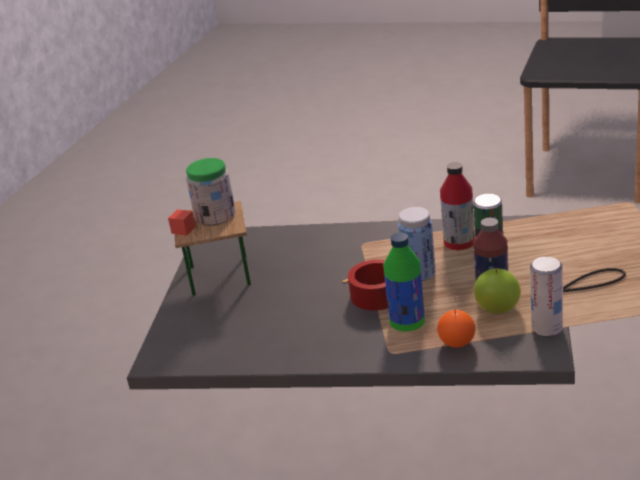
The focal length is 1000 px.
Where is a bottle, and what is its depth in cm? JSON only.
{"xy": [490, 248], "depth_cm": 179.3}
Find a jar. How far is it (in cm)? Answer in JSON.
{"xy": [210, 191], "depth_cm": 190.1}
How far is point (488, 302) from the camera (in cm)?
175.5
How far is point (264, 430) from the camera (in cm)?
273.6
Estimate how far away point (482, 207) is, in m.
1.861
